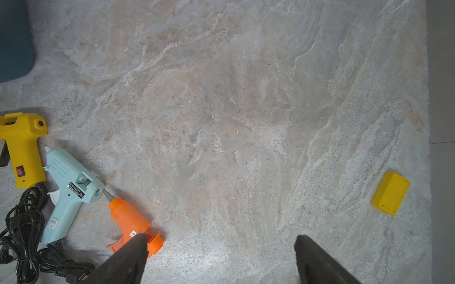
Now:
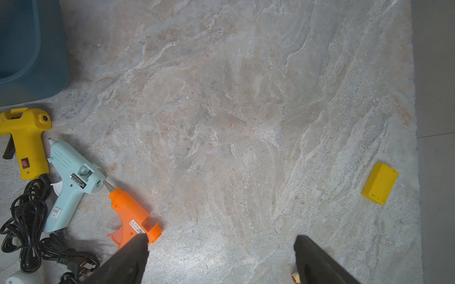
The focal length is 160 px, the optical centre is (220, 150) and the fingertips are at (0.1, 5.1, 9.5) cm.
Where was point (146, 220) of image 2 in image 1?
[147, 230]
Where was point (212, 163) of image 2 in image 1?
[215, 170]
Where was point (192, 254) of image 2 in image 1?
[195, 265]
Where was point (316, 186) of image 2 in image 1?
[323, 196]
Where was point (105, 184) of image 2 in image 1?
[104, 192]
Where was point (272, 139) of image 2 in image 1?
[279, 146]
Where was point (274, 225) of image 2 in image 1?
[280, 236]
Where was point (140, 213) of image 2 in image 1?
[141, 223]
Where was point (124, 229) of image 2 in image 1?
[124, 240]
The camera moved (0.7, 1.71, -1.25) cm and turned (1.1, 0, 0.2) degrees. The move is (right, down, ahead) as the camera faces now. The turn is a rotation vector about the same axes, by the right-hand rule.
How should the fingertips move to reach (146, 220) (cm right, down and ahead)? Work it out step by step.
Match in image 1: (147, 230)
Lens distortion: small
Corrected for the turn = (147, 230) rotated by (-1.1, 0, -0.2) degrees = (147, 234)
Disparity in y = 234 - 220 = 14 px
Pixels from centre = 234 - 150 = 84 px
Depth = (focal length * move down - pixels from centre * move ahead) / disparity = (160 * 1.71 - 84 * (-1.25)) / 14 = (273.6 - (-105)) / 14 = 378.6 / 14 = 27.0 cm
Right of the camera ~ -12.6 cm
Down from the camera ~ 11.0 cm
From the fingertips = (right, down, depth) - fingertips = (-12.6, 11.0, 27.0) - (0.1, 5.1, 9.5) = (-12.7, 5.9, 17.5) cm
If I closed now, would that point be between the fingertips? no
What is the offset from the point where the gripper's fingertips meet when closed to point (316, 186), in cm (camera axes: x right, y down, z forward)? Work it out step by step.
Match in image 1: (323, 196)
Lens distortion: small, but non-square pixels can throw off triangulation
Depth ~ 28.5 cm
Right of the camera ~ 17.1 cm
Down from the camera ~ 6.1 cm
From the fingertips = (right, down, depth) - fingertips = (17.1, 6.1, 28.5) - (0.1, 5.1, 9.5) = (17.0, 1.0, 19.0) cm
If I closed now, would that point be between the fingertips? no
